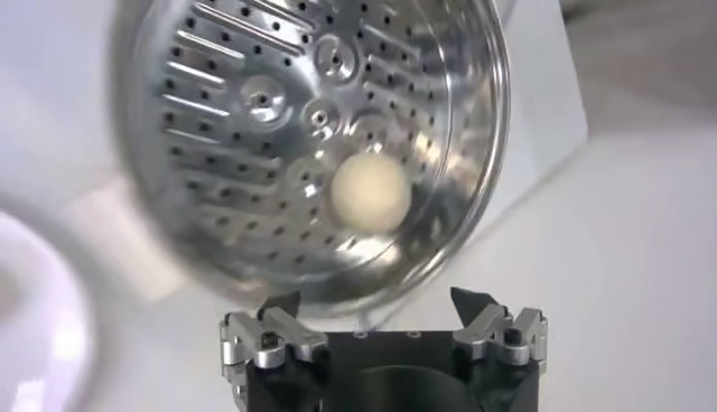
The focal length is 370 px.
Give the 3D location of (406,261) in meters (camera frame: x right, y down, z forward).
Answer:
(0.040, 0.044, 0.334)

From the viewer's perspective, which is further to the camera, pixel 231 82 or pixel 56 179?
pixel 56 179

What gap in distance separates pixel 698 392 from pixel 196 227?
1.491 feet

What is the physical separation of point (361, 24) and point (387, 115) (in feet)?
0.268

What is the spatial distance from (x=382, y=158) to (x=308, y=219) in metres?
0.088

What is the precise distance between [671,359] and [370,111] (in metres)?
0.377

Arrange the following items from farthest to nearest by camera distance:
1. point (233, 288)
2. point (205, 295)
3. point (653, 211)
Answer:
point (653, 211), point (205, 295), point (233, 288)

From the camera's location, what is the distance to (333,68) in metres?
0.316

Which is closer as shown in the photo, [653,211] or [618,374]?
[618,374]

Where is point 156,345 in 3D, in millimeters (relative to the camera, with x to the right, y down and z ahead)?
(-240, 155, 429)

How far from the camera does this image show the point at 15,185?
0.349m

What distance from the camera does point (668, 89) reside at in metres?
0.755

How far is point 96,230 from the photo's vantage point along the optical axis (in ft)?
0.726

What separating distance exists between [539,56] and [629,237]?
33.4 centimetres

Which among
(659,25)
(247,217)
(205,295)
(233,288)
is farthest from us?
(659,25)

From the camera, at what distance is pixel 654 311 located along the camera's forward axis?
0.402 meters

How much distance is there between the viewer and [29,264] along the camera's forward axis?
1.151 feet

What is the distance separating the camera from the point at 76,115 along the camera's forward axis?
0.360m

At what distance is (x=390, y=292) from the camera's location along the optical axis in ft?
1.009

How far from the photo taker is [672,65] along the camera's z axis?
2.682 feet

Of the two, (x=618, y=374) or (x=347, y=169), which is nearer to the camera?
(x=347, y=169)

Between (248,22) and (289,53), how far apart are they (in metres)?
0.037

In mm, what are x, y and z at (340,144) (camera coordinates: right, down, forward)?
(-19, -61, 332)
